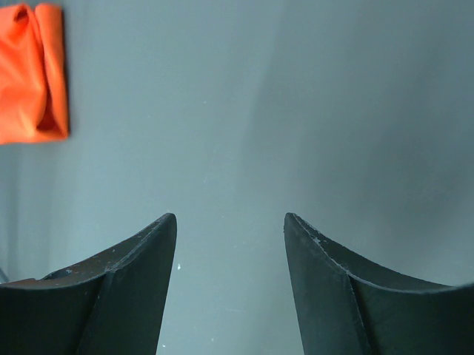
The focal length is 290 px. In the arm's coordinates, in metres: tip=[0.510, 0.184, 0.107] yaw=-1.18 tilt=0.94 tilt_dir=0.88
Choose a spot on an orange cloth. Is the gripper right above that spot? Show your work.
Orange cloth: pixel (33, 99)
Where the gripper would land: (291, 199)
Gap right in the image ≈ -0.351 m
Gap up in the image ≈ 0.107 m
Image right, in the arm's axes = (cos(yaw), sin(yaw)) = (cos(-1.18), sin(-1.18)) = (0.381, -0.925)
Image up, in the arm's axes = (-sin(yaw), cos(yaw)) = (0.925, 0.381)
Move = gap right × image right + gap up × image up = -0.351 × (0.381, -0.925) + 0.107 × (0.925, 0.381) = (-0.035, 0.365) m
Goal = tip + move = (0.510, 0.184) + (-0.035, 0.365) = (0.475, 0.549) m
Length of the move = √((-0.035)² + 0.365²) = 0.367 m
Lined up (within 0.02 m)? 0.367 ≥ 0.02, so no
